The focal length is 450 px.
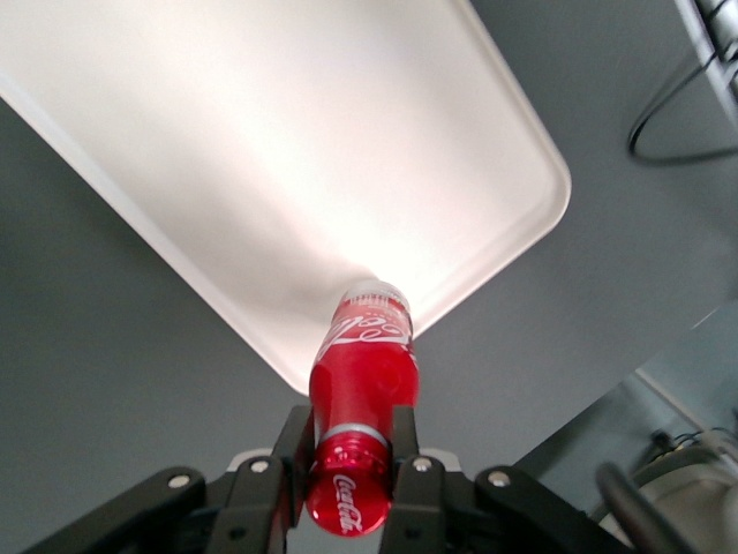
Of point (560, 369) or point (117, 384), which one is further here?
point (560, 369)

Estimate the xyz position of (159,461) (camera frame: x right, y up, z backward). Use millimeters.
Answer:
(-168, -143, -344)

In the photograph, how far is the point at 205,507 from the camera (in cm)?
9.8

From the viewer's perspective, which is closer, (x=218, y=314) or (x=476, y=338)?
(x=218, y=314)

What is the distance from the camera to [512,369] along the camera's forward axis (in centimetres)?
38.0

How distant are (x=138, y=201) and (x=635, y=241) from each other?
0.380 meters

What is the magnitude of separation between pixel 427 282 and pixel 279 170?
0.135m

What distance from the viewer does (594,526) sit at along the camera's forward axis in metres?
0.085

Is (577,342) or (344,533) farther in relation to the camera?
(577,342)

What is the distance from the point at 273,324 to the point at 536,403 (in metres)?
0.242

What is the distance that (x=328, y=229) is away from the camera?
31.4 centimetres

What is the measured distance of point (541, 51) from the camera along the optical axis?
309 mm

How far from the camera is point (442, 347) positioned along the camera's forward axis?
1.189 ft

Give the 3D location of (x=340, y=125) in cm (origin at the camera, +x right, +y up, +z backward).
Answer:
(-2.2, 10.2, -29.6)

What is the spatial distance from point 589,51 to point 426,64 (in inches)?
4.89

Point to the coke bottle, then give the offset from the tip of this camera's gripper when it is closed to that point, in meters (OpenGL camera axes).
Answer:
[360, 403], offset (0.005, 0.011, 0.005)

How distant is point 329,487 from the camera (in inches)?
4.94

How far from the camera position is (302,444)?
131 millimetres

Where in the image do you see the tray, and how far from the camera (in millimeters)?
(278, 150), 293 millimeters
